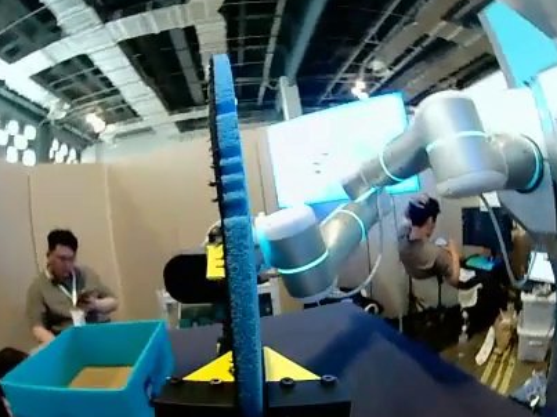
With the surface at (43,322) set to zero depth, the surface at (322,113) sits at 0.8 m.
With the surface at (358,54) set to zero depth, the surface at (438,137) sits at -5.8 m.
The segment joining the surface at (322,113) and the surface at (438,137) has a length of 1.6 m.
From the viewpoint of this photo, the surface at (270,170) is 2.4 m away.
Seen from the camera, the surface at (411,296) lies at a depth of 2.1 m.
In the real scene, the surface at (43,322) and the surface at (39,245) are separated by 1.0 m, point to point.
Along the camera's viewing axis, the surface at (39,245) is 1.8 m out.
